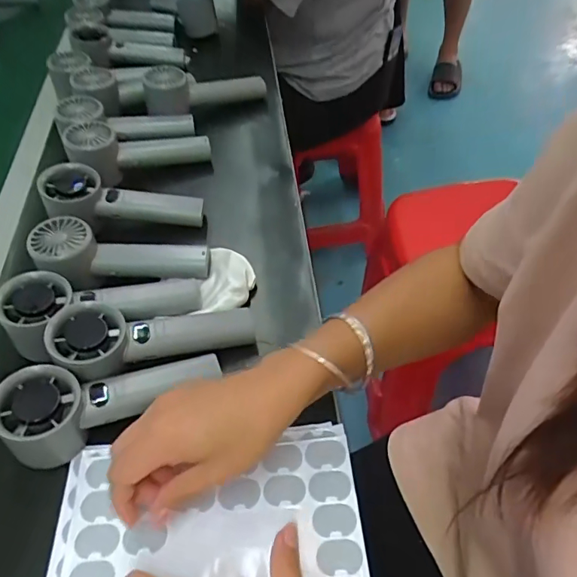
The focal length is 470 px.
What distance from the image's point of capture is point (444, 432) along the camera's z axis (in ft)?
1.564

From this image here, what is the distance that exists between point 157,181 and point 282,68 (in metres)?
0.615

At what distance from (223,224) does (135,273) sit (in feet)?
0.392

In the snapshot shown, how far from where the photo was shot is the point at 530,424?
241mm

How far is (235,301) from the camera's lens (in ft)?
1.418

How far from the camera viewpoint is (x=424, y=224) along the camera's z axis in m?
0.910

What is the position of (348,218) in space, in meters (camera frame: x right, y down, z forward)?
(0.216, -0.254, 1.707)

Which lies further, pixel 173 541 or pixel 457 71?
pixel 457 71

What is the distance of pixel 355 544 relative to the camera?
12.23 inches

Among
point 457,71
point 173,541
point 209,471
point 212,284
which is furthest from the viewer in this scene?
point 457,71

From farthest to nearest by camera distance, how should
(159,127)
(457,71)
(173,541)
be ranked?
(457,71) → (159,127) → (173,541)

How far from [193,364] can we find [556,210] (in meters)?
0.271

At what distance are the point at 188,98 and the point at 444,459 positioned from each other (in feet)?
1.758

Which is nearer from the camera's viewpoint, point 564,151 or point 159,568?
point 564,151

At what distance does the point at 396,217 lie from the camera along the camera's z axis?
0.906m

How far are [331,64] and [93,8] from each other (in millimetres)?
459

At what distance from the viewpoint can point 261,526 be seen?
0.323m

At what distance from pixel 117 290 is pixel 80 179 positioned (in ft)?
0.471

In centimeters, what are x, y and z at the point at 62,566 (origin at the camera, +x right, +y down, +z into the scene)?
(-14.9, 18.4, 31.3)

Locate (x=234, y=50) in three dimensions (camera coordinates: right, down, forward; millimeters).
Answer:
(-101, -447, 886)

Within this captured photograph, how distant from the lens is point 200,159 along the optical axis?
585mm

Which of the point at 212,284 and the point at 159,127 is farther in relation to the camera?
the point at 159,127

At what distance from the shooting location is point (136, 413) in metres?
0.356
